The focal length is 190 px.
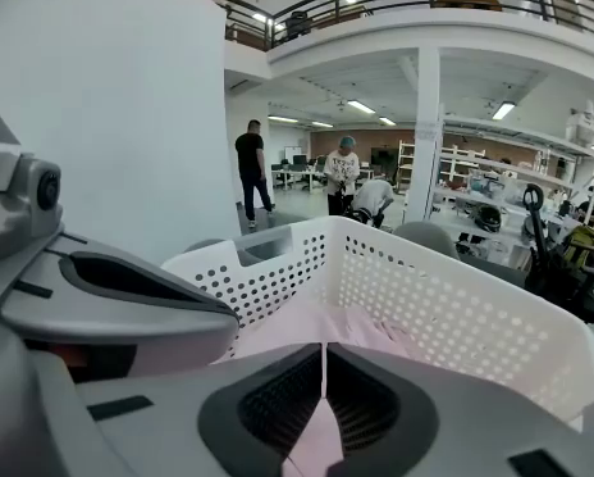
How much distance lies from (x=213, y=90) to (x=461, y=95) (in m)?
4.429

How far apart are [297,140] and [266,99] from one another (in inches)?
70.16

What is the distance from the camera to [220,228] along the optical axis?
128.0 centimetres

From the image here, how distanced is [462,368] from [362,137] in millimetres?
7015

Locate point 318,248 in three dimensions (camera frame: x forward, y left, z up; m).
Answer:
(0.306, -0.033, -0.015)

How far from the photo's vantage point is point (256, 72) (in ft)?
8.795

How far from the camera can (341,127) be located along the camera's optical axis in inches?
229.15

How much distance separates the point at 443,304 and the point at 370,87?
4.949 m

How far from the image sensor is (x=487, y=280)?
0.134 m

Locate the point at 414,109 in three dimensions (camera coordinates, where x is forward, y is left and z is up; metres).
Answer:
(4.146, -3.060, 3.582)

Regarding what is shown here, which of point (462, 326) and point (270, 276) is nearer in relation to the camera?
point (462, 326)

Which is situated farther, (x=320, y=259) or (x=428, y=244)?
(x=428, y=244)

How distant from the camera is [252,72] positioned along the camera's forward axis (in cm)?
263.2

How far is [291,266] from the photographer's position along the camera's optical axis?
0.293 meters

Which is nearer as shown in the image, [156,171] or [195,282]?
[195,282]

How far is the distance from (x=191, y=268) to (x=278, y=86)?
5.018 meters

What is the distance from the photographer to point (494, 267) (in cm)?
160.0

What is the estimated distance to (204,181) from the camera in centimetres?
112.2

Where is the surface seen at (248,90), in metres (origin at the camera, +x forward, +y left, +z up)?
(3.645, 1.118, 3.177)

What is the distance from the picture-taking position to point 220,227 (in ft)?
4.194

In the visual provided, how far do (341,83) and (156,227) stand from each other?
4.499m

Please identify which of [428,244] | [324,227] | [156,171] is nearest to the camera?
[324,227]

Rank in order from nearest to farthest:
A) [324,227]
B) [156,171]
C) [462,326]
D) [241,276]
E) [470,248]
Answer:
[462,326]
[241,276]
[324,227]
[156,171]
[470,248]
